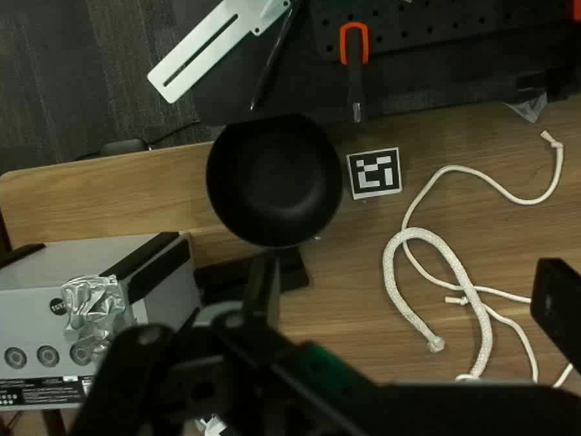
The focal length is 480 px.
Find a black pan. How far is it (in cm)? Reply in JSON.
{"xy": [273, 167], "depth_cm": 63.4}
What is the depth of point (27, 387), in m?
0.514
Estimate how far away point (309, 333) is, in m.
0.694
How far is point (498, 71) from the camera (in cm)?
49.2
